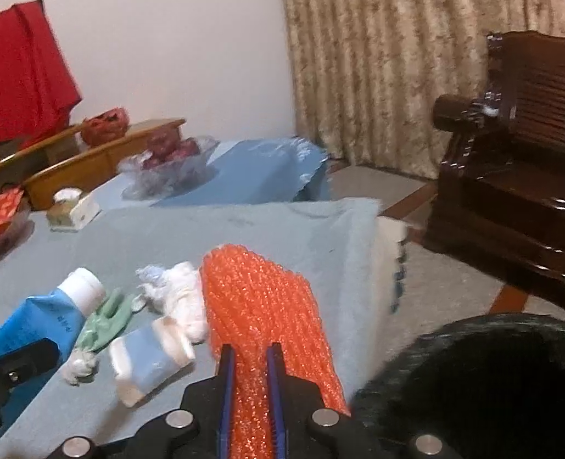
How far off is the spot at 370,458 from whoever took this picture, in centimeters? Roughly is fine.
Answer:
6 cm
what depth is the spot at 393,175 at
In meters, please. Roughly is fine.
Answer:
2.21 m
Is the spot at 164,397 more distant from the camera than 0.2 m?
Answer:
Yes
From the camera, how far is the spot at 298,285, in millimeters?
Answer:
153 mm
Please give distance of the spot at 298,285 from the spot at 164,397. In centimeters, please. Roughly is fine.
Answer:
21 cm
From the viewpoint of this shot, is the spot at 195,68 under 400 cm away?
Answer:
Yes
